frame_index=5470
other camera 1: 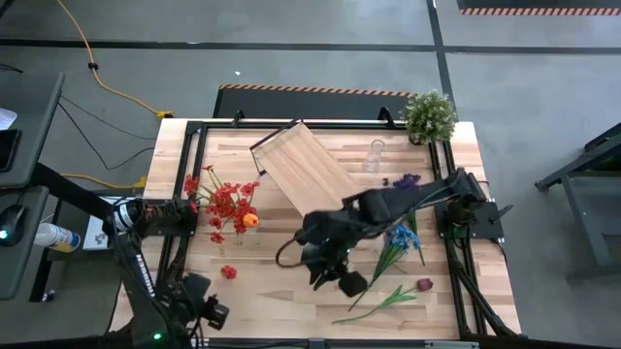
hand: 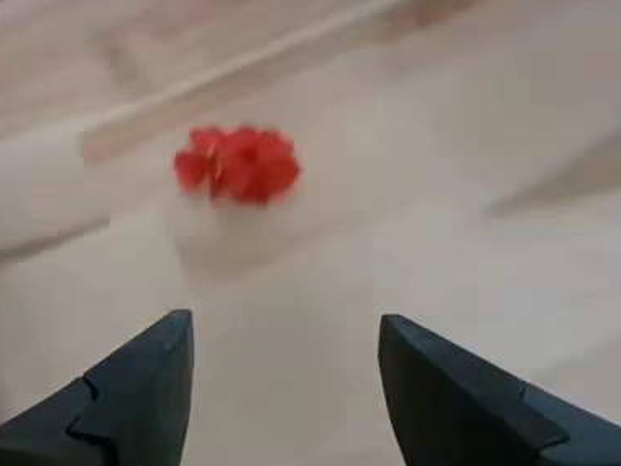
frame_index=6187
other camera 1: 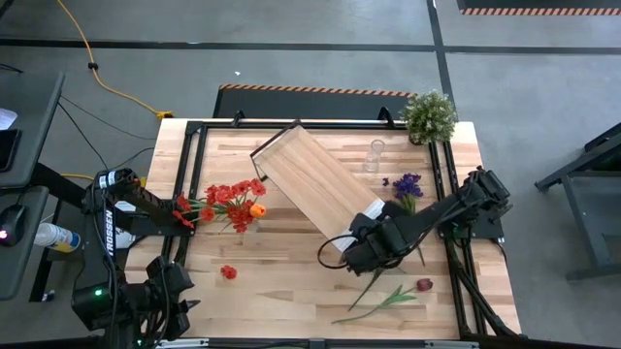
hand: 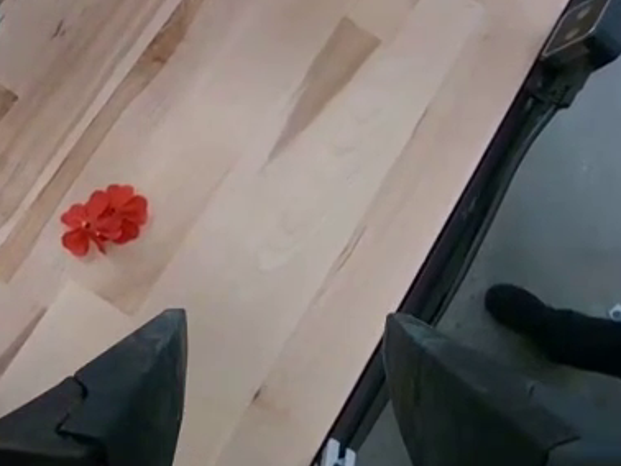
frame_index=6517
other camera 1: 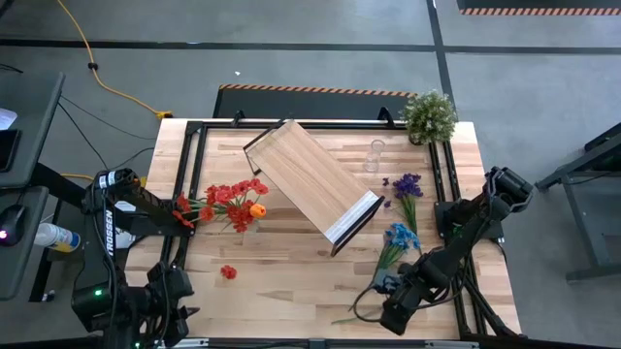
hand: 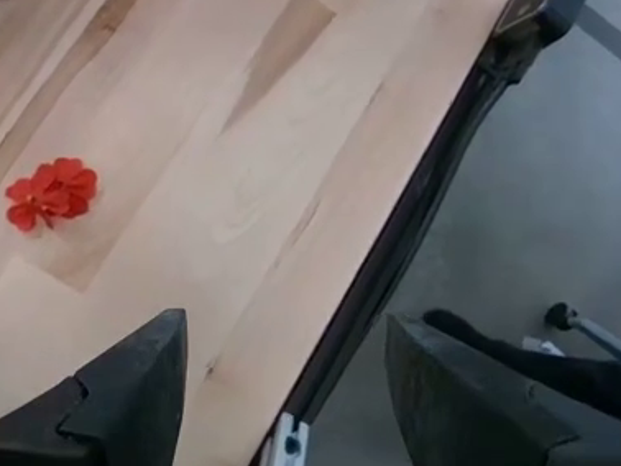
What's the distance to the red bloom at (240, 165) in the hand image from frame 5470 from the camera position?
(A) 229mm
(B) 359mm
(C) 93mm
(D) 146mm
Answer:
A
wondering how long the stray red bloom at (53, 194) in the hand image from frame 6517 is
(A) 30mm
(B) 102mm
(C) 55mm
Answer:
C
